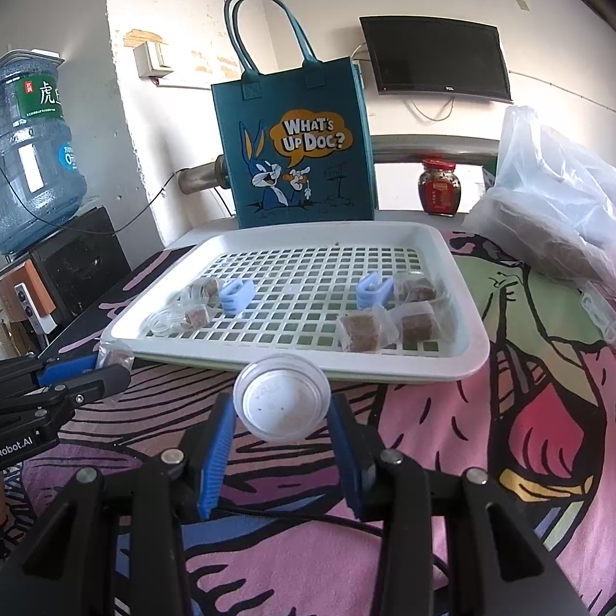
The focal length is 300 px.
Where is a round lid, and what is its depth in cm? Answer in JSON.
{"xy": [433, 163], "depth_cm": 40.8}
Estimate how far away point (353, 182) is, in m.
0.43
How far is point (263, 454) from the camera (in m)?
0.16
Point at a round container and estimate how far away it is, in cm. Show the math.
Position in the image: (281, 395)
Edge pixels: (282, 354), (282, 442)
Span in the image = 442 - 354 = 88 px
True span: about 3.9 cm
Distance = focal length * true span / span in the image = 300 * 3.9 / 88 = 13.3 cm
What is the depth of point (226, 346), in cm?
18.8
